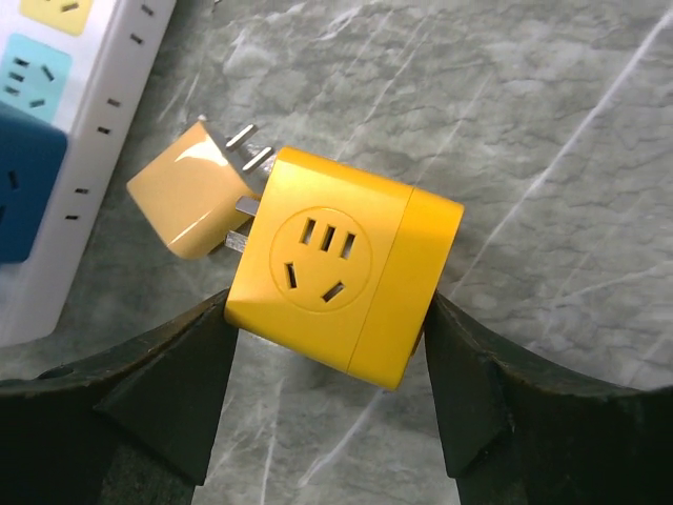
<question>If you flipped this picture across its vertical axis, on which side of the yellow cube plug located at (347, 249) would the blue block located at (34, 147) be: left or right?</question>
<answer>right</answer>
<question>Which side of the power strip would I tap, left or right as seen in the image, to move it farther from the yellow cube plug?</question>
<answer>right</answer>
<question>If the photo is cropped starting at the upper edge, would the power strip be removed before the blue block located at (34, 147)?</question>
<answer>yes</answer>
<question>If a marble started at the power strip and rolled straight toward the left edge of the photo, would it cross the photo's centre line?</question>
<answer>no</answer>
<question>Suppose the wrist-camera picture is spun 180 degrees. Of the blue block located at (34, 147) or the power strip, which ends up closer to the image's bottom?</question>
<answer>the power strip</answer>
